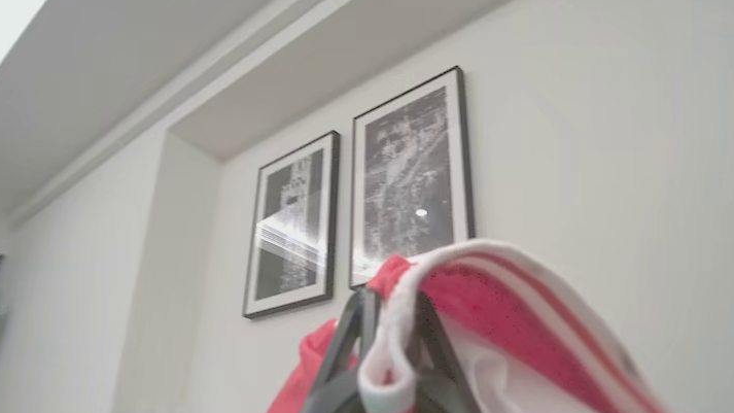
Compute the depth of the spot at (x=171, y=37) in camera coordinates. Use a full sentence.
From where the picture was taken, the spot at (x=171, y=37) is about 2.1 m away.
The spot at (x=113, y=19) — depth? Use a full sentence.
The range from the camera to the spot at (x=113, y=19) is 2.0 m.
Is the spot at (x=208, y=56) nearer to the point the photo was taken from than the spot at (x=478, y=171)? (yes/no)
no
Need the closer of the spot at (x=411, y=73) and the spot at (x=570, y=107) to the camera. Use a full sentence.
Between the spot at (x=411, y=73) and the spot at (x=570, y=107), the one more in the foreground is the spot at (x=570, y=107).
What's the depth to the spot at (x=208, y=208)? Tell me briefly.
The spot at (x=208, y=208) is at a depth of 2.1 m.
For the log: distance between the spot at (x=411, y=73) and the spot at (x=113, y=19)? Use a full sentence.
The Euclidean distance from the spot at (x=411, y=73) to the spot at (x=113, y=19) measures 1.2 m.
